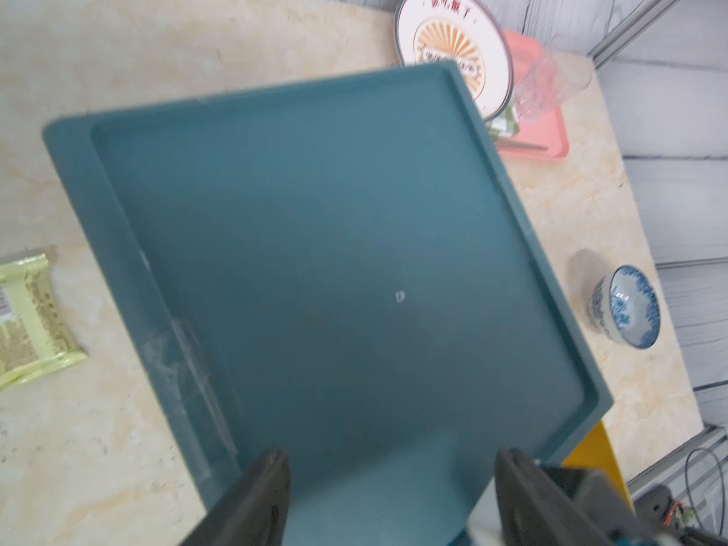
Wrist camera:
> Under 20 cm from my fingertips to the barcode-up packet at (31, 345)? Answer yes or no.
No
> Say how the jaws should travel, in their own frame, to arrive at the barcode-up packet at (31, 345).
26.7 cm to the left, then 6.8 cm down, then 13.4 cm forward
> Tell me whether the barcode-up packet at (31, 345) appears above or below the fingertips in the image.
Above
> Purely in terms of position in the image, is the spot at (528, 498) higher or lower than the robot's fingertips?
Lower
